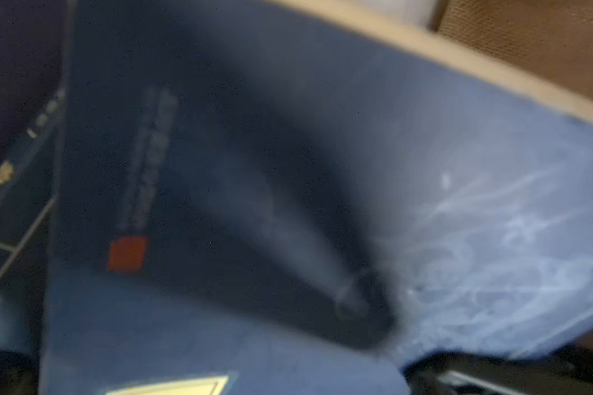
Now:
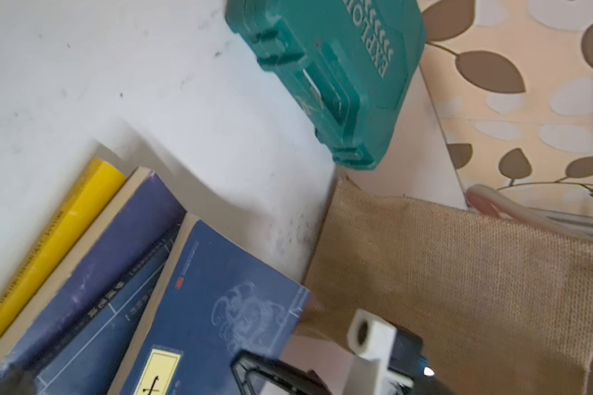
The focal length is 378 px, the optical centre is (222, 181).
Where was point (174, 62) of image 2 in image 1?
out of view
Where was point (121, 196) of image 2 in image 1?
out of view
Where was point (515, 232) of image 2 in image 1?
out of view
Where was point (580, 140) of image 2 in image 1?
out of view
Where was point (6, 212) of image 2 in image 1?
out of view
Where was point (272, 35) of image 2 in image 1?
out of view
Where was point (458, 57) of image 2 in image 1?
out of view
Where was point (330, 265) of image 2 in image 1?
hidden
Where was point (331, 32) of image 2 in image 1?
out of view
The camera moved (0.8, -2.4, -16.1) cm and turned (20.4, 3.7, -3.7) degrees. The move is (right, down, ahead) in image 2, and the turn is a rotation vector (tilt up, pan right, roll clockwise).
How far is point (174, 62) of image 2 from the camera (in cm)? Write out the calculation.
Match in image 1: out of view, so can't triangulate
Estimated depth: about 28.3 cm
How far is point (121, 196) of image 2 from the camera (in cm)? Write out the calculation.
Match in image 1: out of view, so can't triangulate
Estimated depth: about 23.8 cm
